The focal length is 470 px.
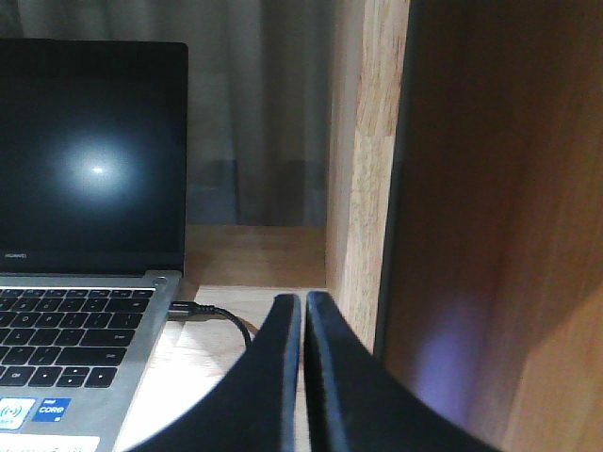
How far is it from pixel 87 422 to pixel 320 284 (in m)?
0.244

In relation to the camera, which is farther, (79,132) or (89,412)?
(79,132)

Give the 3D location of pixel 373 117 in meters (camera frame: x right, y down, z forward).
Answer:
(0.037, -0.047, 0.238)

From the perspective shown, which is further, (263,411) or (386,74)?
(386,74)

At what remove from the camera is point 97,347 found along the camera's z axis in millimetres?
359

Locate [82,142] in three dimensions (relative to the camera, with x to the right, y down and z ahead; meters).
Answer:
(-0.214, -0.066, 0.459)

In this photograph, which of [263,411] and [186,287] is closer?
[263,411]

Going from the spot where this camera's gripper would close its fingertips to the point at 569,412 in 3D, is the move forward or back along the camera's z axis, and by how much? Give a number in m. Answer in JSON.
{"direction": "forward", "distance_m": 0.161}

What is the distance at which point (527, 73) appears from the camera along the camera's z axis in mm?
397

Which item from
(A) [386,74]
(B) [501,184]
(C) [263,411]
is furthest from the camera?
(B) [501,184]

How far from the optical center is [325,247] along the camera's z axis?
1.789 feet

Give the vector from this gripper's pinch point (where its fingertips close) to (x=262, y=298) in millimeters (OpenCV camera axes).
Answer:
(-38, 56, 333)

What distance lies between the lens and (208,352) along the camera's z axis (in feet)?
1.249

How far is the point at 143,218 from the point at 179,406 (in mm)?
194

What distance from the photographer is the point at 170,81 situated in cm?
45.6

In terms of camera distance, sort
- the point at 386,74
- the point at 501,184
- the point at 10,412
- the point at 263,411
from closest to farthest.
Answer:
the point at 263,411 → the point at 386,74 → the point at 10,412 → the point at 501,184

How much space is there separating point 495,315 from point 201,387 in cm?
28.9

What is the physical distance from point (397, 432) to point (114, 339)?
351 mm

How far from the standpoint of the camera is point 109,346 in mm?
361

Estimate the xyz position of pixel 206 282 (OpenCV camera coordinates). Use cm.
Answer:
(-9.6, 7.4, 47.2)

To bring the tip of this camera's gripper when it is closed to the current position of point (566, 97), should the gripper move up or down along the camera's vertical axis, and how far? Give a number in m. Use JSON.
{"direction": "up", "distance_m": 0.113}

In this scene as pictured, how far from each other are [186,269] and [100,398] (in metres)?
0.191

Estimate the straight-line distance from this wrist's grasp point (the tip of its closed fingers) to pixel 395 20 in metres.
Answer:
0.160

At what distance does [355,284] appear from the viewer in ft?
0.927

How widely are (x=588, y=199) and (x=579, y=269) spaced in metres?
0.045

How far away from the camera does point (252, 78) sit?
558mm

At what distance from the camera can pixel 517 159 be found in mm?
410
